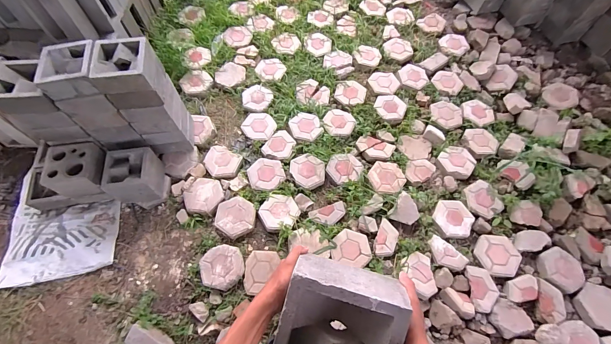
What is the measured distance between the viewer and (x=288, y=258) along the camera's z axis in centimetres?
54.0

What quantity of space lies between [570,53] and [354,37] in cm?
145.7

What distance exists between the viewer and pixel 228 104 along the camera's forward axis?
1.809m

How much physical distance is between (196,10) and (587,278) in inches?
110.22

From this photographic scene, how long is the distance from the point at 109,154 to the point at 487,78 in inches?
85.56

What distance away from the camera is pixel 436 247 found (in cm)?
146.7

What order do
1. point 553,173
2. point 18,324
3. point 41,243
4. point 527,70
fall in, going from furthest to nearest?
1. point 527,70
2. point 553,173
3. point 41,243
4. point 18,324

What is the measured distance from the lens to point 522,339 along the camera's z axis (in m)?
1.295

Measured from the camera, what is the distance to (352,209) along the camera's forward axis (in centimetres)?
153.8

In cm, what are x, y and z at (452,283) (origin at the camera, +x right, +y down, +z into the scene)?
(71.4, 54.0, 140.1)

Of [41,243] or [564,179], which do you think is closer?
[41,243]

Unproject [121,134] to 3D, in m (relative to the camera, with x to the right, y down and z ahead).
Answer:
(-0.875, -0.177, 1.383)

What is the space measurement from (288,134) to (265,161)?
22.3 centimetres

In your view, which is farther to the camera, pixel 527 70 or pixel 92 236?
pixel 527 70

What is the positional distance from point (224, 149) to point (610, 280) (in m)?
2.095

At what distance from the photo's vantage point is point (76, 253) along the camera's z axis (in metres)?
1.419

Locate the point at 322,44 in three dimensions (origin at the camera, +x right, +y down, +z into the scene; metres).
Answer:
(0.114, -0.869, 1.970)

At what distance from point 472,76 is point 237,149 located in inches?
61.94

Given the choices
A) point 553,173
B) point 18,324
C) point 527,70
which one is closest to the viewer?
point 18,324

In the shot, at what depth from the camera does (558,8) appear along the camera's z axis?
5.933ft

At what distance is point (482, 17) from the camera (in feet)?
6.589

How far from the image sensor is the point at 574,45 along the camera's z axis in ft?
6.297

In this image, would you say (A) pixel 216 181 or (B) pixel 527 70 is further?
(B) pixel 527 70
